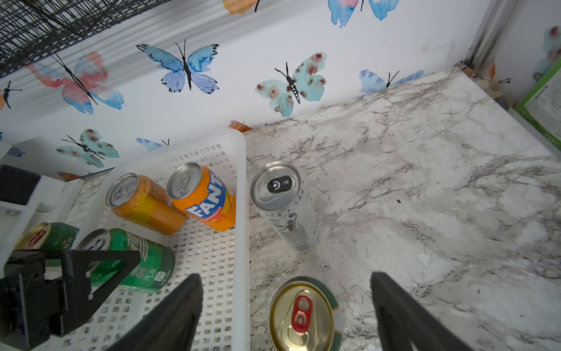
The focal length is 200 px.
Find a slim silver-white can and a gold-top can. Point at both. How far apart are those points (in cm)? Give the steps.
Slim silver-white can: at (279, 195), depth ≈ 18.9 cm
Gold-top can: at (304, 315), depth ≈ 16.0 cm
Gap in the image plane ≈ 9.1 cm
Depth gap = 18.9 - 16.0 = 2.9 cm
Total distance = √(gap in the image plane² + depth gap²) = √(9.1² + 2.9²) = 9.6 cm
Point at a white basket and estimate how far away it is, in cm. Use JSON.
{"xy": [211, 252], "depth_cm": 32.9}
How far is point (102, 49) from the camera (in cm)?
34.7
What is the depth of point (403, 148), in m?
0.34
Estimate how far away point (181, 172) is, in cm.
27.2
